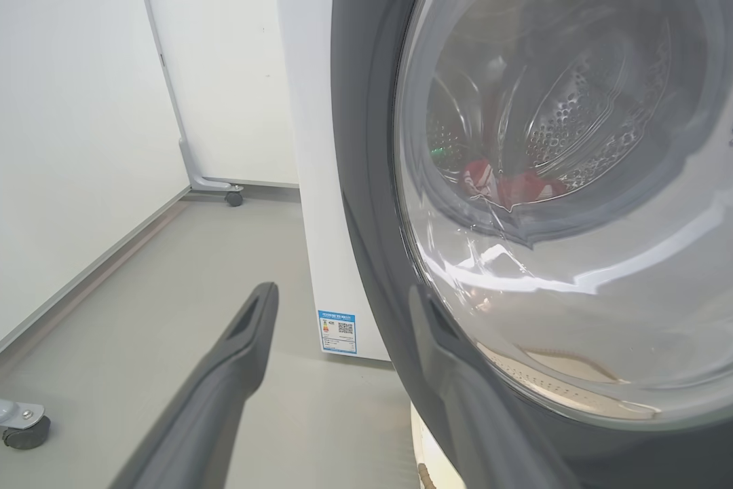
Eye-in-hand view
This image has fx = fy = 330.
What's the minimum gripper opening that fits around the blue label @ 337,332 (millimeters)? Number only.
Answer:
64
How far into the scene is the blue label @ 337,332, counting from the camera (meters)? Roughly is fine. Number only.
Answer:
0.57
